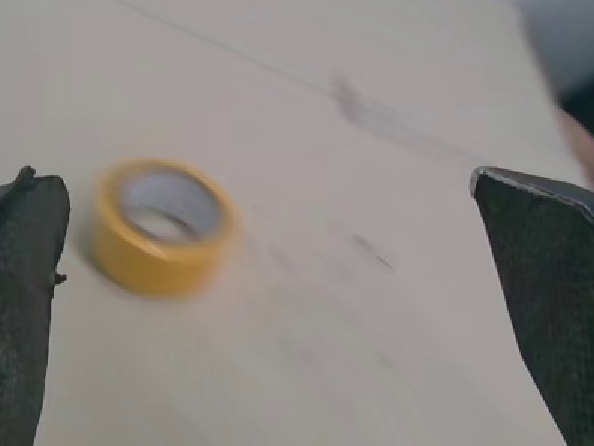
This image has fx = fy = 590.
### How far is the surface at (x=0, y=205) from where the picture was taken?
About 2.8 inches from the camera.

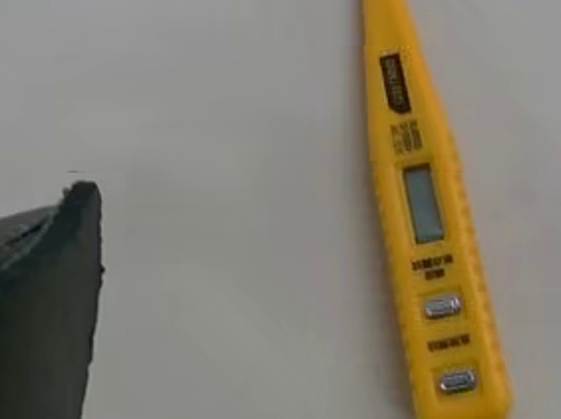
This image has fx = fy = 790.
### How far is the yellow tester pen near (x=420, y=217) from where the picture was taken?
About 6.5 inches from the camera.

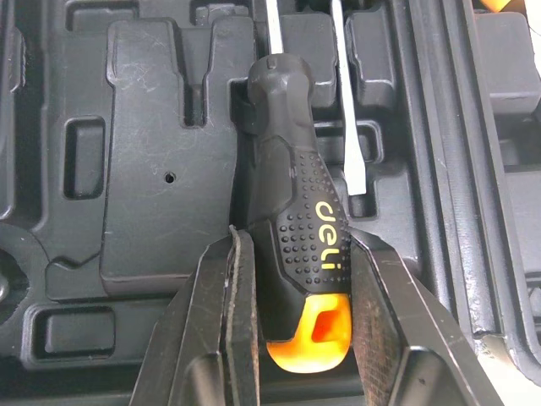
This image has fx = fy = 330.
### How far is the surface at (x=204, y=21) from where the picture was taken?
About 5.2 inches from the camera.

